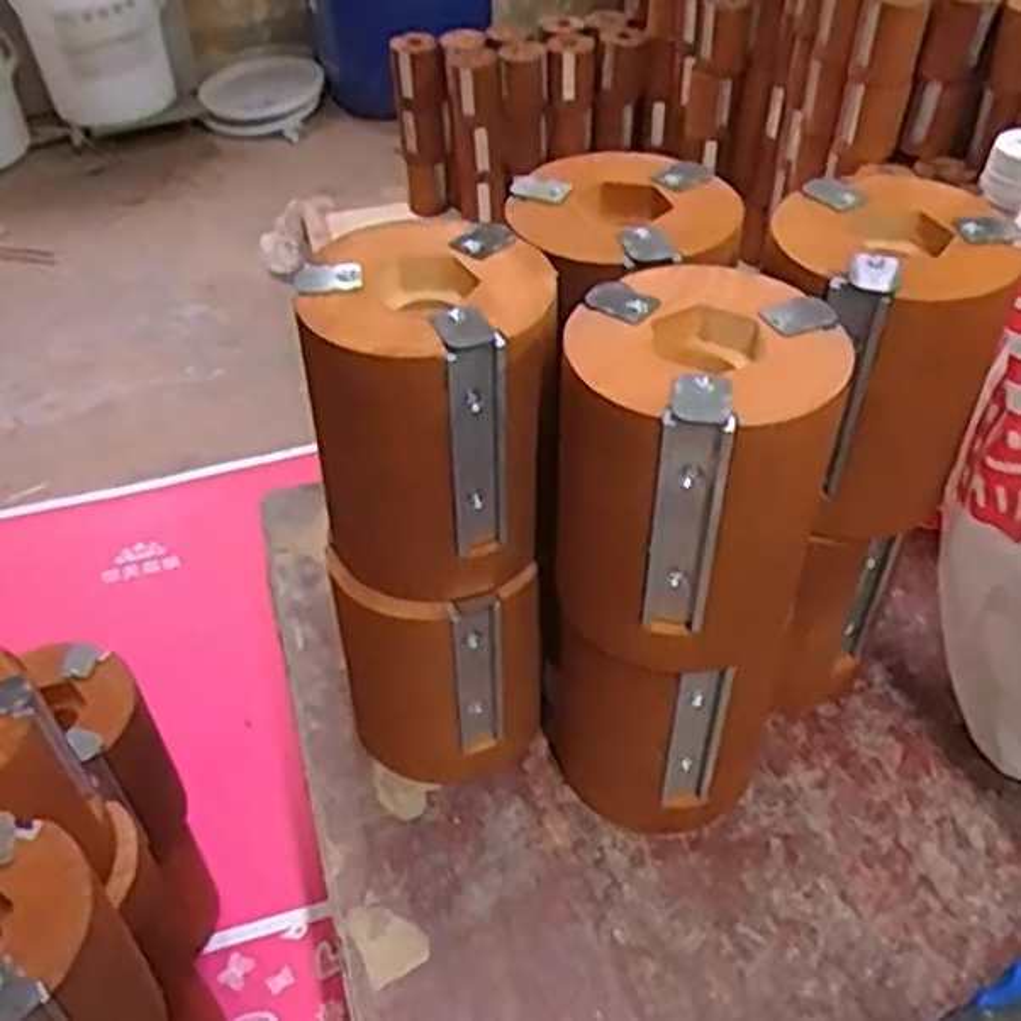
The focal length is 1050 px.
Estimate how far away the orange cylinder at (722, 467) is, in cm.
32.6
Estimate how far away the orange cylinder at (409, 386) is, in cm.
34.2
